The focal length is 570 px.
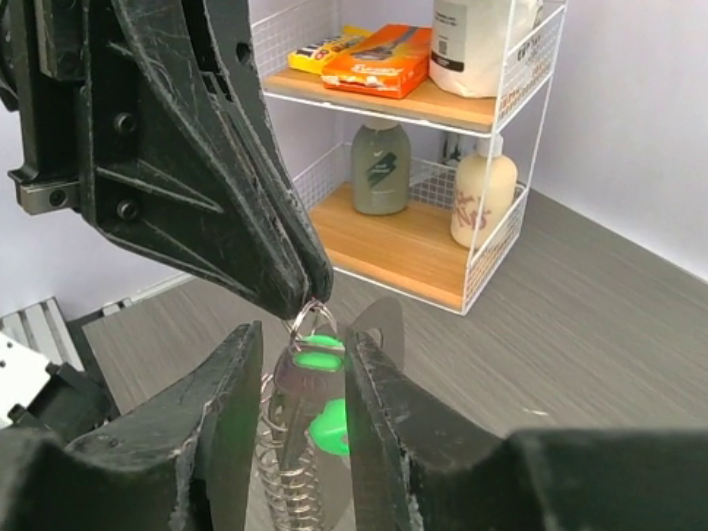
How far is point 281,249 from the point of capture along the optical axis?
0.166 m

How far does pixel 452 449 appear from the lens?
7.4 centimetres

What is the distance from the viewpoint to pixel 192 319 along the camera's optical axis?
2.406ft

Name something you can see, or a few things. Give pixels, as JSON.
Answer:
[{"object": "silvery coiled chain", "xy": [291, 487]}, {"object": "ring", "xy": [313, 316]}]

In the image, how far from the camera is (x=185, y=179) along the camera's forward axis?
0.575 ft

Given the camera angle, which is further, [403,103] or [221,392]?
[403,103]

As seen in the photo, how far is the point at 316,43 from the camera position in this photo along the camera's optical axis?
72.3cm

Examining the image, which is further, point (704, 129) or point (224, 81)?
point (704, 129)

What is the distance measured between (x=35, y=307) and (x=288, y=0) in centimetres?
52.8

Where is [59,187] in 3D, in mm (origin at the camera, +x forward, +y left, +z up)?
(182, 98, 26)

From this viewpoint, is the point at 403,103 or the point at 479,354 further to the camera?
the point at 479,354

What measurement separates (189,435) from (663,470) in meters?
0.060

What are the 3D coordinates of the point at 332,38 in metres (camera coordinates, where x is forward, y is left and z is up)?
(0.741, 0.029, 0.292)

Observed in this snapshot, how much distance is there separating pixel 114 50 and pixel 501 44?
496 mm

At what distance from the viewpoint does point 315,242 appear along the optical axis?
174 millimetres

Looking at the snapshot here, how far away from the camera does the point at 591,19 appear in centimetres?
77.8

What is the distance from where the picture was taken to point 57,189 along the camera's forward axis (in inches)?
7.19

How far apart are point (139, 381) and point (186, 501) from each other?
2.128ft
